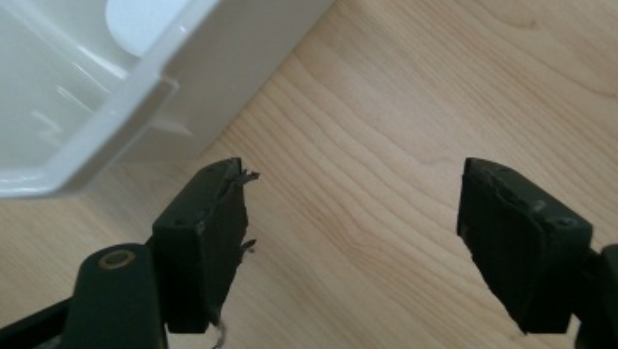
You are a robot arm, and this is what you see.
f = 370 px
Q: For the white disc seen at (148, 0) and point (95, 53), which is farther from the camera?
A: point (95, 53)
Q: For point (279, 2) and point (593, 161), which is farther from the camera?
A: point (593, 161)
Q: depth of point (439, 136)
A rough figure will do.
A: 216 millimetres
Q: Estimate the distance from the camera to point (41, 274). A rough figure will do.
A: 223 millimetres
